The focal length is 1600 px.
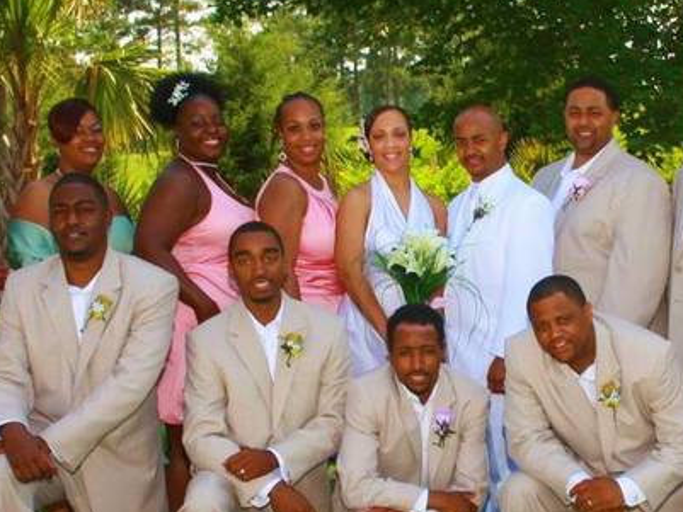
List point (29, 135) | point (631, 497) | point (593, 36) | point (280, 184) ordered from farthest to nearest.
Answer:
point (29, 135)
point (593, 36)
point (280, 184)
point (631, 497)

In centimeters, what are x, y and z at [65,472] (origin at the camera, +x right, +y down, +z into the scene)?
(-121, 95, 713)

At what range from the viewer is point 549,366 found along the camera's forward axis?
7024 millimetres

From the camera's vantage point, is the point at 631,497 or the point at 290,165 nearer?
the point at 631,497

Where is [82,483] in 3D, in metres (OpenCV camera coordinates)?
(-1.14, 1.01, 7.18)

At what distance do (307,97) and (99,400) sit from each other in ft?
6.17

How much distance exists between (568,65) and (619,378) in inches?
217

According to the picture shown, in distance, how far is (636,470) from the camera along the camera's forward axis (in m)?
6.80

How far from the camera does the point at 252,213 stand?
26.5ft

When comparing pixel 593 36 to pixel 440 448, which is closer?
pixel 440 448

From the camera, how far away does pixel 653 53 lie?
11946 millimetres

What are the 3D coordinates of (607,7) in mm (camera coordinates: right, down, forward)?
(1918, -1799, 11497)

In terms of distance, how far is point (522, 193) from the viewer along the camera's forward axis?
7669 millimetres

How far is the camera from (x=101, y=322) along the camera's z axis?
725 cm

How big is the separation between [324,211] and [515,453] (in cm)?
172

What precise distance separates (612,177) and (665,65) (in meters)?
4.23

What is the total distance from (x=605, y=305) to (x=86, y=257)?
8.01 ft

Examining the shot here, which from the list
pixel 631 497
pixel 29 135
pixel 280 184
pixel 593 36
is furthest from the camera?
pixel 29 135

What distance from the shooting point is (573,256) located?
7.76 meters

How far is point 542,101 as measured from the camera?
12.6 metres

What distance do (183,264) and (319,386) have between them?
1210mm

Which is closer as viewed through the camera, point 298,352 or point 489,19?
point 298,352

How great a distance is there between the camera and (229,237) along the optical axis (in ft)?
26.3
